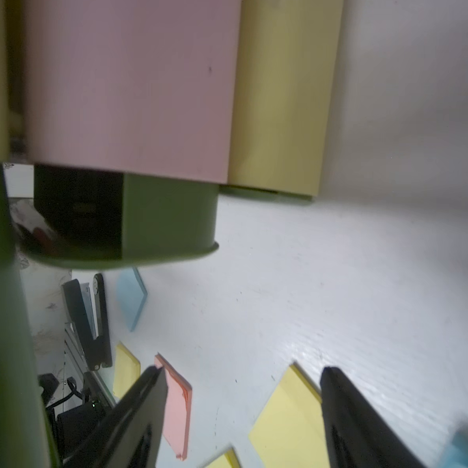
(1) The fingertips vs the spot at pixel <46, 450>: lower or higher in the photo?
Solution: higher
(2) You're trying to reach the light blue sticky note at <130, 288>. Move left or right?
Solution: left
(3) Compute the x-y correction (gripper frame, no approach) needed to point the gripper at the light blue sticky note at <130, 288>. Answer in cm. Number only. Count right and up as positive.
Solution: [-15.4, -15.1]
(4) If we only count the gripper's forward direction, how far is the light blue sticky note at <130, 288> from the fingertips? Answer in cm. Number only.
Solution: 24.2
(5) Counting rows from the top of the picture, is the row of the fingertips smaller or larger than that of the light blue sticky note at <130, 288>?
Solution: larger
